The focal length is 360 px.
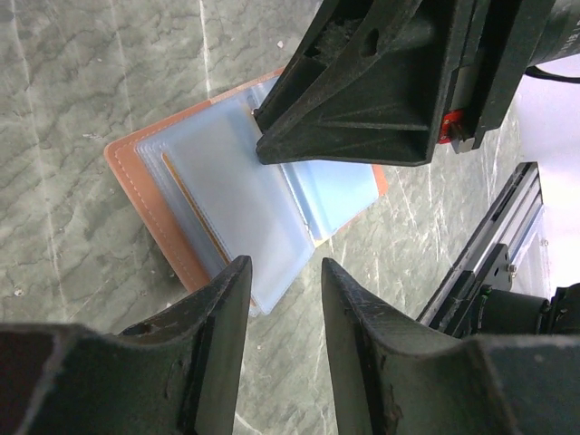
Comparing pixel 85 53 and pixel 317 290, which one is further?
pixel 317 290

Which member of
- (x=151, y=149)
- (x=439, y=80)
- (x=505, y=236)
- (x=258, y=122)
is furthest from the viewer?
(x=505, y=236)

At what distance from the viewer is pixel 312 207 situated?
203 mm

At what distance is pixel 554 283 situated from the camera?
0.64 m

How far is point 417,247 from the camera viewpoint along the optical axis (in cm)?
31.4

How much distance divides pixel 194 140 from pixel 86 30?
5.8 cm

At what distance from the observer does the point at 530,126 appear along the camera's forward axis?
52.0cm

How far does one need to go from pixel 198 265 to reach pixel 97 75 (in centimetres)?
8.8

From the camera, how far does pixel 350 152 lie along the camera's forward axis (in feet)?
0.54

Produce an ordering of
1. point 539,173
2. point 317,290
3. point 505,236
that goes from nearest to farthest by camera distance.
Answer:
1. point 317,290
2. point 505,236
3. point 539,173

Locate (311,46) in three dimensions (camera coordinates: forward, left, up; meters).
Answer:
(0.153, -0.010, 0.075)

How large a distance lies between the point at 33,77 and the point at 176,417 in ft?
0.42

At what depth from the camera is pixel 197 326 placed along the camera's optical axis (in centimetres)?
8.3

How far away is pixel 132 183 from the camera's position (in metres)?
0.14

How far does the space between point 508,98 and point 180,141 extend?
0.13m

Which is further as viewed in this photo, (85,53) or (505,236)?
(505,236)

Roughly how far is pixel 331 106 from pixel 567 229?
62.2cm

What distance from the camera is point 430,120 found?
0.14m

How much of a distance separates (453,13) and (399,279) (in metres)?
0.23

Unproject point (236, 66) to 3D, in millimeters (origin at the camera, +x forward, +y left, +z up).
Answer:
(183, 27, 79)

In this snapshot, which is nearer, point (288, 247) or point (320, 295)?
point (288, 247)

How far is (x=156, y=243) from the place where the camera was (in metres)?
0.16

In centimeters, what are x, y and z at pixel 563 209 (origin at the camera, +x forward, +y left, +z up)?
(56.6, -44.2, 1.6)
